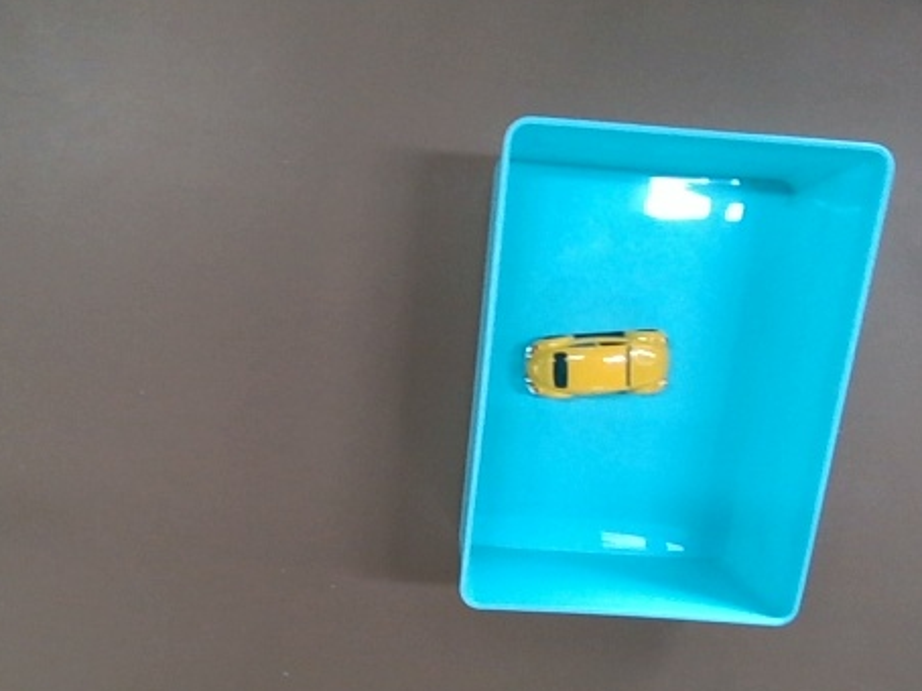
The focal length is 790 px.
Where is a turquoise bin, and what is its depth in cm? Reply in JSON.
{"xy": [742, 419], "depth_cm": 60.9}
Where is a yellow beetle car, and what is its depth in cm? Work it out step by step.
Pixel: (598, 364)
Edge pixels: (526, 368), (668, 361)
Span in pixels = sqrt((668 - 526)**2 + (368 - 361)**2) = 142 px
Real span ~ 10.5 cm
Depth = focal length * real span / span in pixels = 790 * 10.5 / 142 = 58.4 cm
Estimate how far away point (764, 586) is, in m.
0.574
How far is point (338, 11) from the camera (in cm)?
54.9
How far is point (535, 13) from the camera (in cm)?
55.0
